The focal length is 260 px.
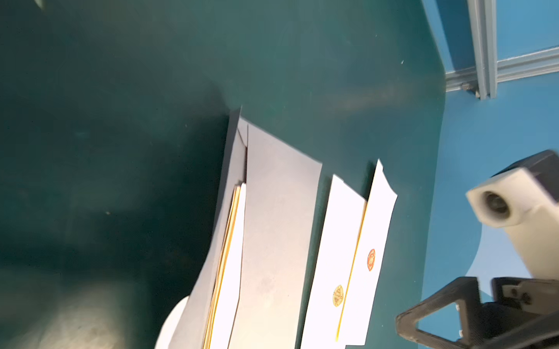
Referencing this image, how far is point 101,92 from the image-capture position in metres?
0.112

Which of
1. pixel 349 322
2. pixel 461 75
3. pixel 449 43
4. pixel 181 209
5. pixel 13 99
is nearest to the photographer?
pixel 13 99

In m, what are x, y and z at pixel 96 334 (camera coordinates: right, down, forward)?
(-0.082, 0.067, 0.106)

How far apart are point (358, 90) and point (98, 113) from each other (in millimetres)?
259

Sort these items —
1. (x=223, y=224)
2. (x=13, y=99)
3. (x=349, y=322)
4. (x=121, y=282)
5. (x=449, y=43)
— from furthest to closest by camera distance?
(x=449, y=43) → (x=349, y=322) → (x=223, y=224) → (x=121, y=282) → (x=13, y=99)

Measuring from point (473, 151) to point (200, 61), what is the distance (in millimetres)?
705

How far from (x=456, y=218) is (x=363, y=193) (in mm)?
454

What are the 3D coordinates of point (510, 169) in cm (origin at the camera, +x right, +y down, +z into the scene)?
(16.4, -0.2, 19.2)

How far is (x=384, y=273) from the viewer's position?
40.0 cm

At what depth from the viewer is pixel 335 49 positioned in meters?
0.261

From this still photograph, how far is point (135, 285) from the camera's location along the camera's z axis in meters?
0.119

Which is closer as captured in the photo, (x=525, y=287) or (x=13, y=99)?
(x=13, y=99)

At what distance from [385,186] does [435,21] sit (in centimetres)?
34.0

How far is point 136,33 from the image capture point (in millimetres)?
124

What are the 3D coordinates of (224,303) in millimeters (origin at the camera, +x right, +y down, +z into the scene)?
(-36, 80, 160)

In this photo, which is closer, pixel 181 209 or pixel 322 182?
pixel 181 209

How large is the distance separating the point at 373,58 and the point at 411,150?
21.0 centimetres

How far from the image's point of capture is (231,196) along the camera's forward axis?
16.4cm

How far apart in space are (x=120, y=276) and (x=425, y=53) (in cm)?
56.8

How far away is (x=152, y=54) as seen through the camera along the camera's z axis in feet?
0.422

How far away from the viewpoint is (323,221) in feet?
0.832

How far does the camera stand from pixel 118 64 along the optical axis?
0.385 ft
